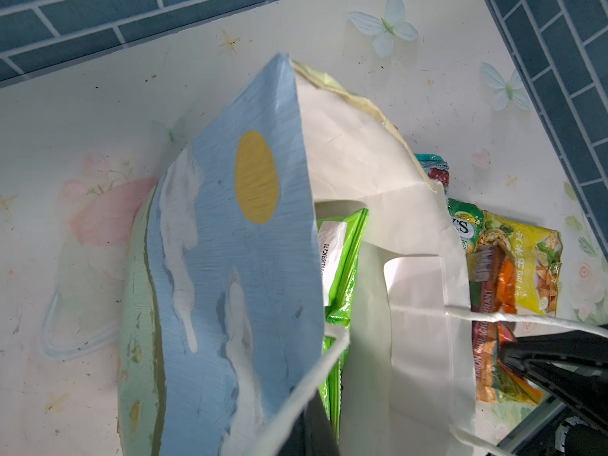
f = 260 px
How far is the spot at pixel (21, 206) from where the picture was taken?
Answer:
About 29.2 centimeters.
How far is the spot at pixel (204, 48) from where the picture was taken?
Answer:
About 35.9 centimeters.
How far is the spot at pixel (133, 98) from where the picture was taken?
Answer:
About 33.2 centimeters.
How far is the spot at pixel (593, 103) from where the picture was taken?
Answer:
About 46.2 centimeters.
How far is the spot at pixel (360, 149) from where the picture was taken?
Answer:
About 14.3 centimeters.
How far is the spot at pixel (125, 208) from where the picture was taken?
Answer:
About 31.2 centimeters.
